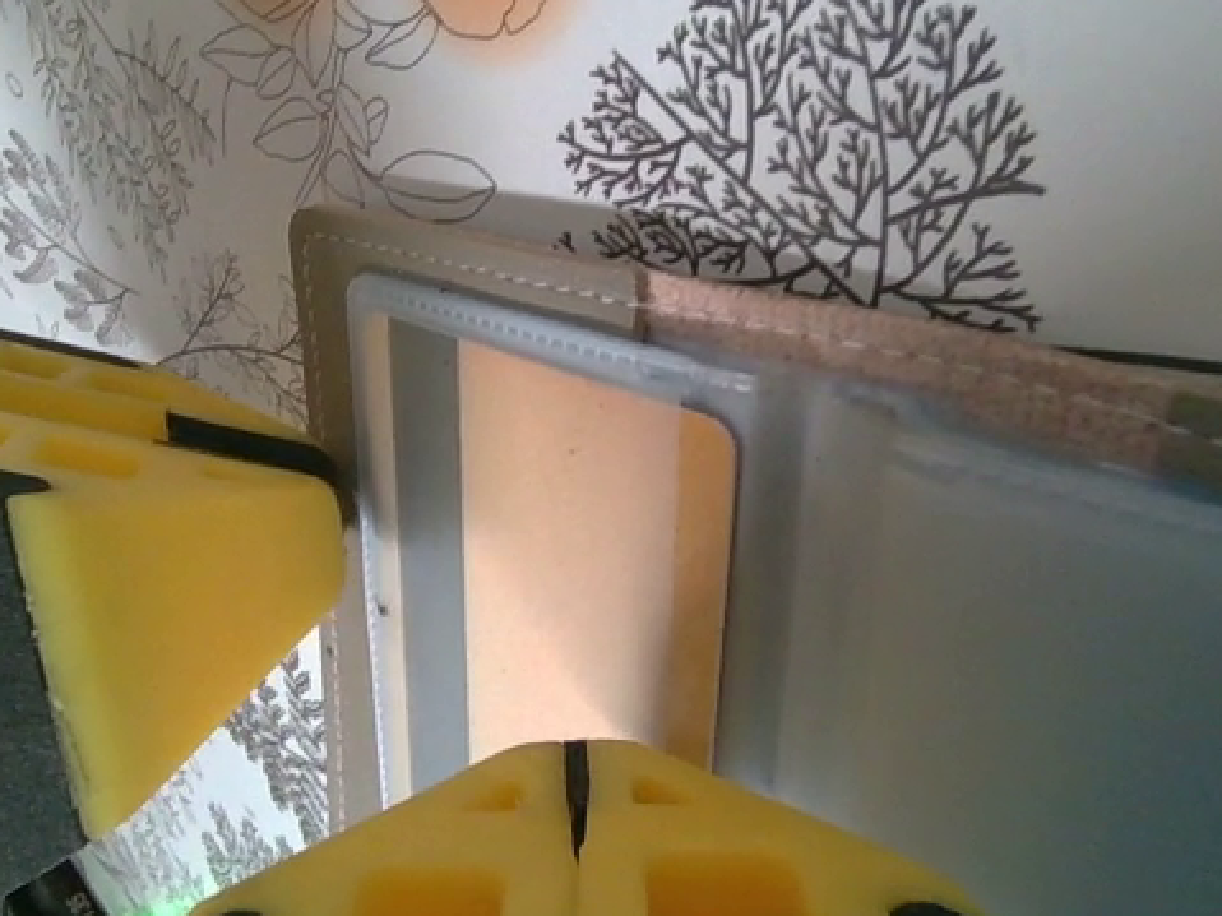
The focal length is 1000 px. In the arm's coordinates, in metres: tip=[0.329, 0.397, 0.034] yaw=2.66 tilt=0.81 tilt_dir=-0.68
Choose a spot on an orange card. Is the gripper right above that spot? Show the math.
Orange card: at (582, 542)
Going straight down, the gripper lands at: (662, 734)
Offset right in the image ~ -0.011 m
Offset up in the image ~ 0.018 m
Image right, in the arm's axes = (cos(yaw), sin(yaw)) = (cos(2.66), sin(2.66)) = (-0.886, 0.463)
Image up, in the arm's axes = (-sin(yaw), cos(yaw)) = (-0.463, -0.886)
Move = offset right * image right + offset up * image up = -0.011 * (-0.886, 0.463) + 0.018 * (-0.463, -0.886) = (0.001, -0.021) m
Goal = tip + move = (0.329, 0.397) + (0.001, -0.021) = (0.330, 0.376) m
Length of the move = sqrt(0.001**2 + (-0.021)**2) = 0.021 m
Lined up (within 0.02 m)? 0.021 >= 0.02, so no
